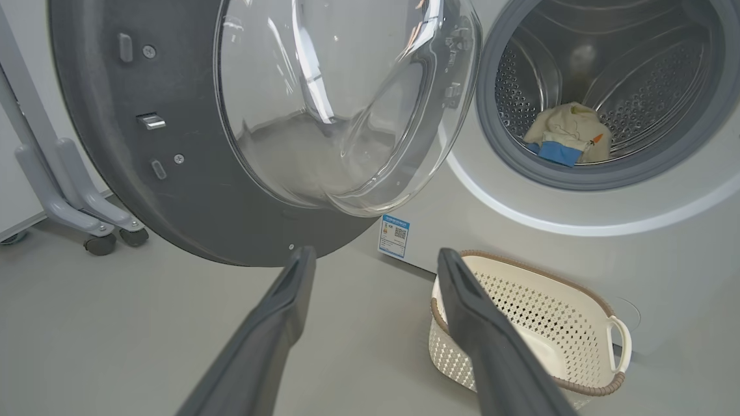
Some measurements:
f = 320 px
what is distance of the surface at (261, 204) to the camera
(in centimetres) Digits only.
30.6
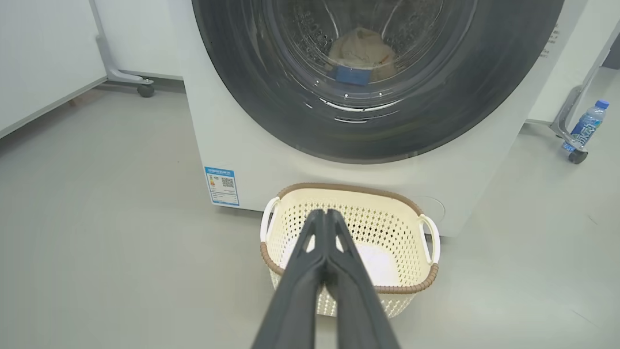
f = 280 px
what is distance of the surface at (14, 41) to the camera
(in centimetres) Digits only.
77.3
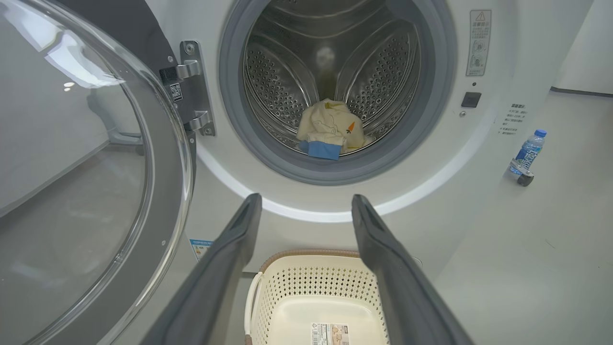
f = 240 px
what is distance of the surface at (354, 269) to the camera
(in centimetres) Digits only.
49.1
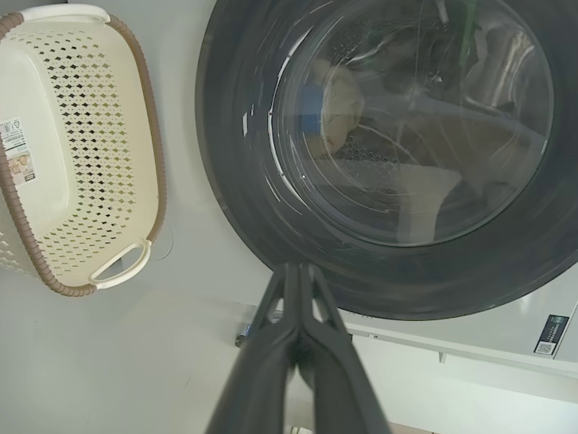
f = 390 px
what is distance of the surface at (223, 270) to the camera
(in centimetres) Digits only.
55.7
